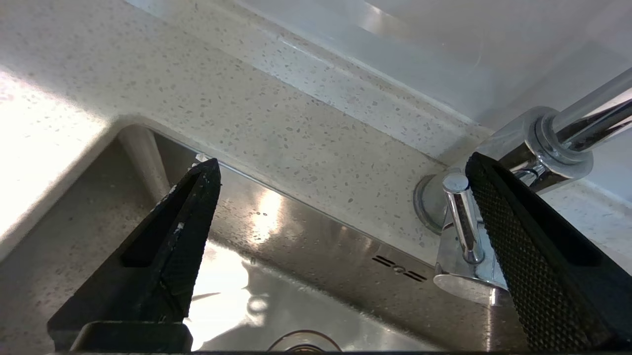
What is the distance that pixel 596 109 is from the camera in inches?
8.46

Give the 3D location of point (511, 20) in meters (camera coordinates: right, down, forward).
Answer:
(0.165, -0.137, 0.268)

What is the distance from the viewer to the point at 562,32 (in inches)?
10.34

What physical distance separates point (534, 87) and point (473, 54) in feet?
0.22

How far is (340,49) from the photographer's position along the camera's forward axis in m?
0.34

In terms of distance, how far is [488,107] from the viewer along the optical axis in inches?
13.33

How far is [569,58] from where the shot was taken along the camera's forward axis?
27.6 cm

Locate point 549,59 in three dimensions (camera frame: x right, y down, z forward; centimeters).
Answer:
(20.8, -10.9, 28.3)

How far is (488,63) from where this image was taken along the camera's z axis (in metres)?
0.30

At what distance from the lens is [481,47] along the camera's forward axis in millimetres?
294

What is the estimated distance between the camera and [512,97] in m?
0.32

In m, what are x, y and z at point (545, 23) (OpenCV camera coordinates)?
(0.189, -0.131, 0.262)

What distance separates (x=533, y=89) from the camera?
0.31 metres
